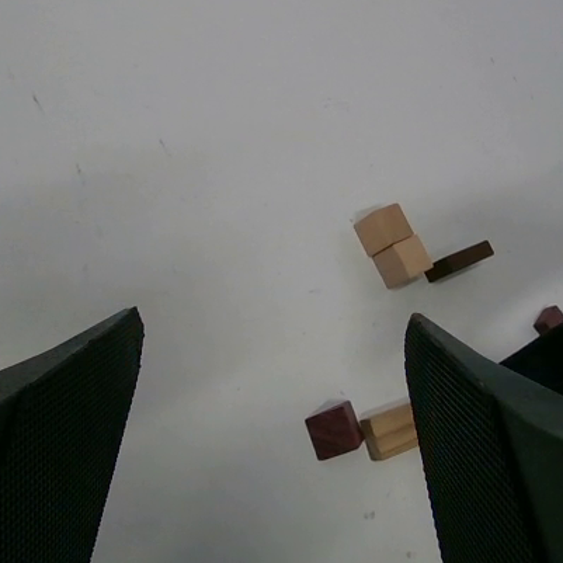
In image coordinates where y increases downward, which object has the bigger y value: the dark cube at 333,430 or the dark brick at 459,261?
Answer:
The dark cube
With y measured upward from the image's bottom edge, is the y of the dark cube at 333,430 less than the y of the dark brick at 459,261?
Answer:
Yes
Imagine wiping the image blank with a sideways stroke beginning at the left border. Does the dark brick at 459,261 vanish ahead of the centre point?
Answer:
No
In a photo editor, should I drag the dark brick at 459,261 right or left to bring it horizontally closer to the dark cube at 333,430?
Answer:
Left
